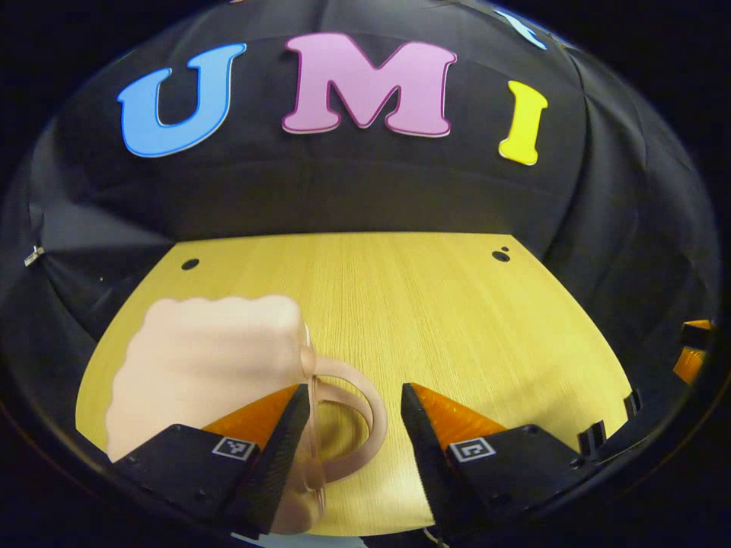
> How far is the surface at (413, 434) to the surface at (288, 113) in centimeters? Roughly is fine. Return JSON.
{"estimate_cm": 55}
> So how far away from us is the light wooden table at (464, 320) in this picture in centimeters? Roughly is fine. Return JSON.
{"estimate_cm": 47}
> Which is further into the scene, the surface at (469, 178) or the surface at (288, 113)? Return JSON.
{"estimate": "surface at (469, 178)"}
